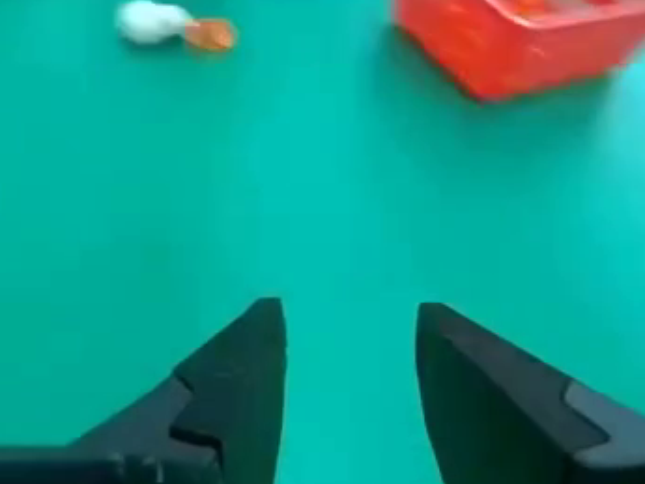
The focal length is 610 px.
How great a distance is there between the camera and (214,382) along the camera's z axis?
7.4 cm

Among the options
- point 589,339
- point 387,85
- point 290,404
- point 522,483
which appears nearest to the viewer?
point 522,483

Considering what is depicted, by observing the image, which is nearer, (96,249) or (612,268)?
(96,249)

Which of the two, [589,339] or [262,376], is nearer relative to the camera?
[262,376]

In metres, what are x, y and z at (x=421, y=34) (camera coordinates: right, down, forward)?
(0.058, -0.122, 0.355)

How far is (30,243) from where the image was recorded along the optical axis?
0.726 ft

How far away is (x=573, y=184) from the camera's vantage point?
312 millimetres

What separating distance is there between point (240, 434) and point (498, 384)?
0.03 metres

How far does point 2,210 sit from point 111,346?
0.07m

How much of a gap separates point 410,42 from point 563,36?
3.54 inches

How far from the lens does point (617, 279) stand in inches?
10.81

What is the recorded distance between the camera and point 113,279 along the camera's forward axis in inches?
8.64

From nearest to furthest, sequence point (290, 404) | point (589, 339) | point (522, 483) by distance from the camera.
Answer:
point (522, 483), point (290, 404), point (589, 339)

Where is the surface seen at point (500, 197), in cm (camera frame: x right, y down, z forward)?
(8.4, -2.2, 29.3)

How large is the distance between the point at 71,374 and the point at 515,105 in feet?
0.89

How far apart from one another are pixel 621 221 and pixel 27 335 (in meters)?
0.27

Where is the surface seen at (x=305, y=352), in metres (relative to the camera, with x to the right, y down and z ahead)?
(-0.006, 0.039, 0.217)

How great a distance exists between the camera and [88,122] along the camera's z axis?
267 millimetres

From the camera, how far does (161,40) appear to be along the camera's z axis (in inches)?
12.41

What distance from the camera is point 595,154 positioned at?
0.33 m

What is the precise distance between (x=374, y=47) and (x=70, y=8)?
0.17m

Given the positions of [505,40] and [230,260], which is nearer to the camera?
[230,260]

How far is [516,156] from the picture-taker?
1.038 ft
